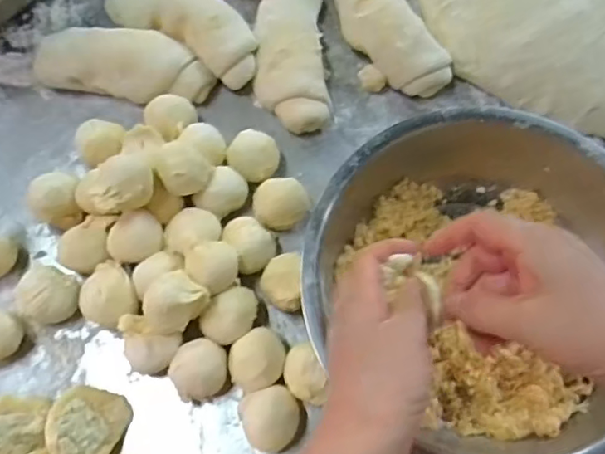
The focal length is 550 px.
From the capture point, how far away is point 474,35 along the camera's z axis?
1.703 feet

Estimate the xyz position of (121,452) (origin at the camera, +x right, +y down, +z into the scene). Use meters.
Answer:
(-0.142, 0.178, 0.445)

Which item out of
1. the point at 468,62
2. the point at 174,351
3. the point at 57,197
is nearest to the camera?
the point at 174,351

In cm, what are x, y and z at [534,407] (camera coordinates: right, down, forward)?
(17.5, 13.7, 40.9)

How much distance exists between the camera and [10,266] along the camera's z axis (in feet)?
1.588

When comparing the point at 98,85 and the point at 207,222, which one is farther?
the point at 98,85

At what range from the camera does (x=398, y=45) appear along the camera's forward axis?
52.2cm

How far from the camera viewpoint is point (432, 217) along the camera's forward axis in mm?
497

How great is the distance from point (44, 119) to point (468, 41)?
414mm

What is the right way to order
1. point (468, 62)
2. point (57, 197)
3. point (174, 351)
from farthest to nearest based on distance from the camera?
point (468, 62)
point (57, 197)
point (174, 351)

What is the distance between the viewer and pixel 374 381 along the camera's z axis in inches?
10.84

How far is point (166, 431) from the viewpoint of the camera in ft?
1.544

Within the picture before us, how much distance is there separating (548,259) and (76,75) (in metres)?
0.447

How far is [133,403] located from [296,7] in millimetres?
385

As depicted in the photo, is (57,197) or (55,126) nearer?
(57,197)

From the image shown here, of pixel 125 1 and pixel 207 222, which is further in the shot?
pixel 125 1

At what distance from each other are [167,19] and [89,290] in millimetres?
267

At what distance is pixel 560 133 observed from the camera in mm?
444

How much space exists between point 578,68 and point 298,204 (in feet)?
0.964

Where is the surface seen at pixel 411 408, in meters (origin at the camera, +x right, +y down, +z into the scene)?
(0.055, 0.092, 0.276)

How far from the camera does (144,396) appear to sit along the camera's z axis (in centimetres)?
46.7

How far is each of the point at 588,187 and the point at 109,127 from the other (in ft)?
1.371

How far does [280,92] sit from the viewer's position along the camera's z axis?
20.51 inches
